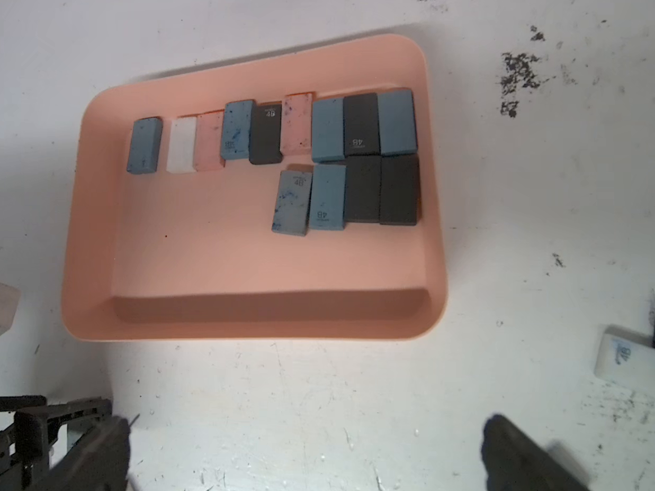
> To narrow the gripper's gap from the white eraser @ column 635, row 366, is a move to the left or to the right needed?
Right
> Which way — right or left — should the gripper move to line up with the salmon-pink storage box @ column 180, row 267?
Left
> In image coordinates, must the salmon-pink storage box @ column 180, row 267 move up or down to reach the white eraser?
Down
